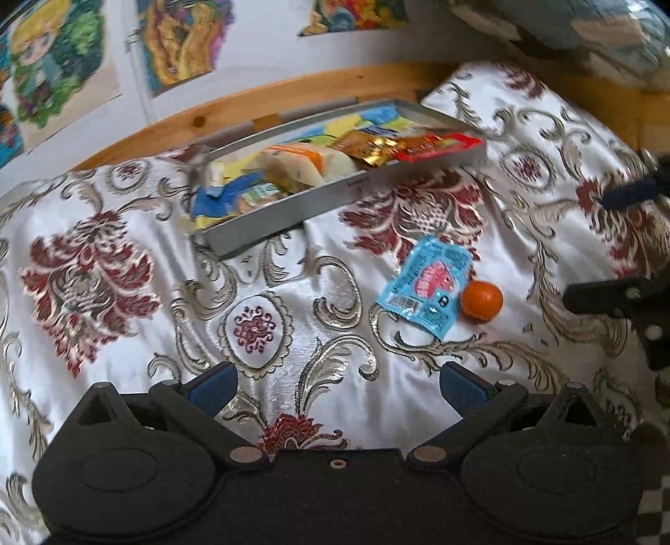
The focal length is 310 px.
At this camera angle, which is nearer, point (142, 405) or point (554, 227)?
point (142, 405)

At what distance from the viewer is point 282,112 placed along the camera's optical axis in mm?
451

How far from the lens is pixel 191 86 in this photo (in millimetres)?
424

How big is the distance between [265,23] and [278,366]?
22.31 inches

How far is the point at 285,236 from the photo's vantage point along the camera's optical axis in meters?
0.322

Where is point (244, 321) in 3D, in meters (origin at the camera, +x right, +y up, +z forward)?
(-0.076, -0.026, 0.244)

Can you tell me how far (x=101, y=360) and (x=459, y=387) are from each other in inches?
9.99

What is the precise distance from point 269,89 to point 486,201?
14.68 inches

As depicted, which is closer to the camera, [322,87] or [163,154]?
[163,154]

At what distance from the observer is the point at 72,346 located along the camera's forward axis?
0.189 meters

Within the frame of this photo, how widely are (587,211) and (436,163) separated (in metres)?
0.179

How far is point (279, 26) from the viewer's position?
40.9 centimetres

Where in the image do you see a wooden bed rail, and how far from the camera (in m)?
(260, 105), 0.432 m

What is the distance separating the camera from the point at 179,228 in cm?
30.4

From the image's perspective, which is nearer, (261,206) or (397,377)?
(397,377)

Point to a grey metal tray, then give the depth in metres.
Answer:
[292, 211], 0.303 metres

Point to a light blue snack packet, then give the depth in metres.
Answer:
[425,287], 0.253 metres

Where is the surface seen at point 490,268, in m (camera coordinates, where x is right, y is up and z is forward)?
(0.137, 0.018, 0.260)

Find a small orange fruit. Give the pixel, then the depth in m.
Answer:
[481, 300], 0.221 m

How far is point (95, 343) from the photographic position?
0.652 ft

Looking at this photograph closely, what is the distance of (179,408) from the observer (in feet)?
0.238
